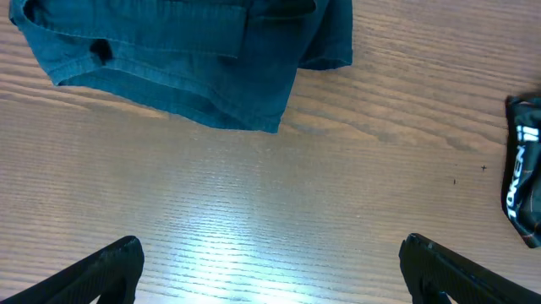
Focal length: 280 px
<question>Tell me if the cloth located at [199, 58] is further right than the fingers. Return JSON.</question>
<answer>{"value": false}</answer>
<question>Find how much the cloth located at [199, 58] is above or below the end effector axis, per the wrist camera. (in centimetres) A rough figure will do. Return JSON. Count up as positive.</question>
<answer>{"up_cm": 4}</answer>
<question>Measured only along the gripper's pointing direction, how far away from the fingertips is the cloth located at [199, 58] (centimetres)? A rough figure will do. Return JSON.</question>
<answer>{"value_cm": 19}</answer>
